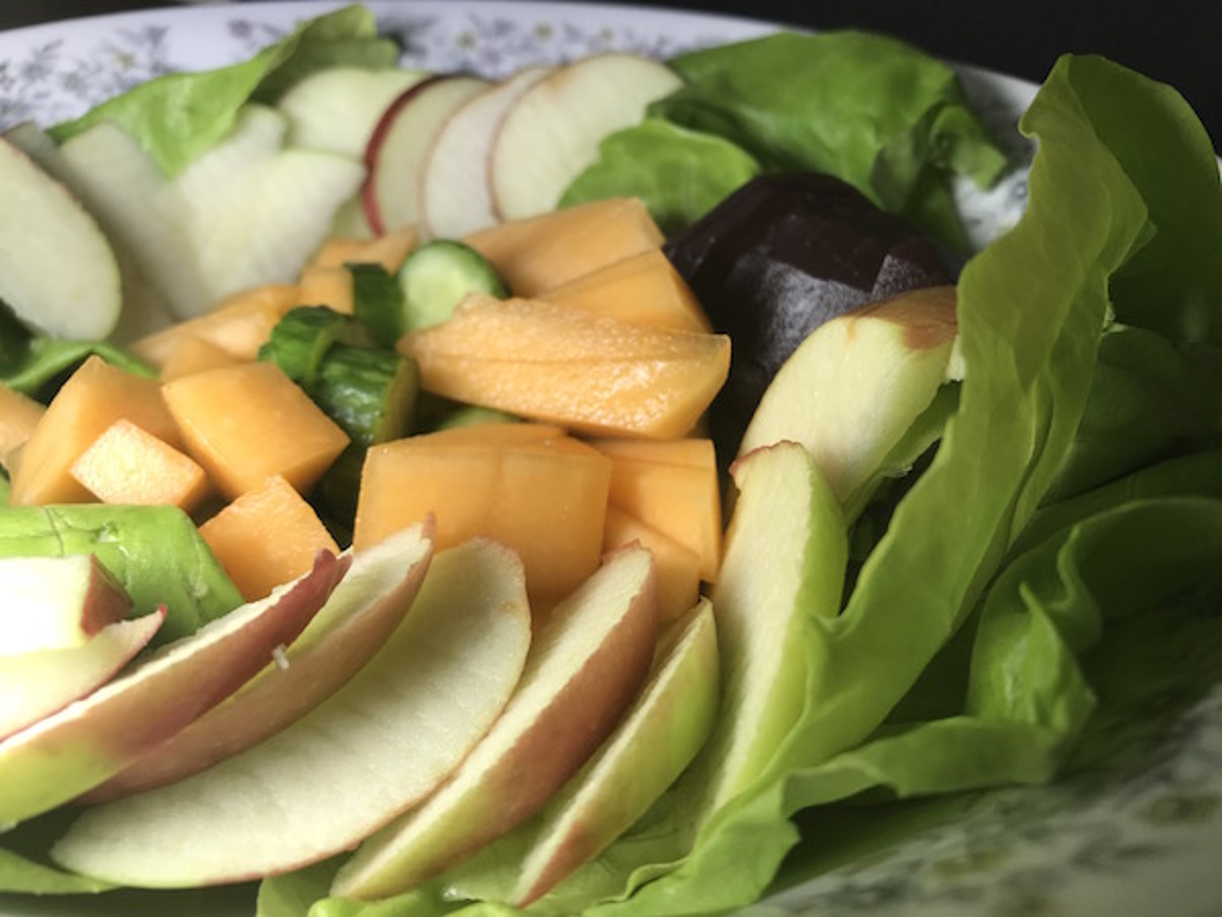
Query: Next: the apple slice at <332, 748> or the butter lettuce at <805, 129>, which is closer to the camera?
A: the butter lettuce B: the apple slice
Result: B
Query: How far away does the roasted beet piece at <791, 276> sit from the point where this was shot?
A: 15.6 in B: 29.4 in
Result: A
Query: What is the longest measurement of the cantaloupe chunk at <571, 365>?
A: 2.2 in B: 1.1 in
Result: A
